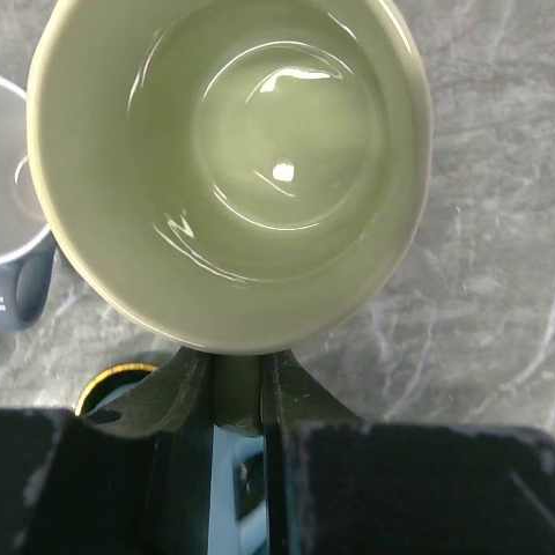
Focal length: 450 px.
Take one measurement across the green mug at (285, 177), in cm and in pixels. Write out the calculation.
Physical size ~ 8.9 cm
Edge pixels: (34, 177), (428, 177)
Apparent size = 428 - 34 = 394 px
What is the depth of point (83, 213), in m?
0.11
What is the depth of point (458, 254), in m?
0.27
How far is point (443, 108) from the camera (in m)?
0.26
